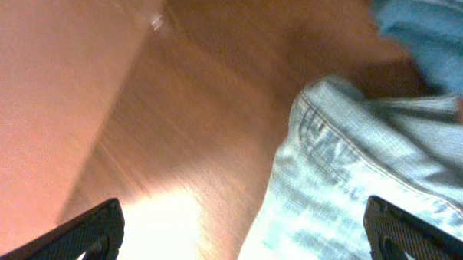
How far must the end effector move forward until its tips are level with the blue garment at pixel x=435, y=14? Reply in plain English.
The axial distance from the jaws to the blue garment at pixel x=435, y=14 is 11.6 cm.
Say whether the arm needs to shift left or right to align with the blue garment at pixel x=435, y=14. Reply in plain English.
To center on the blue garment at pixel x=435, y=14, the arm must translate right.
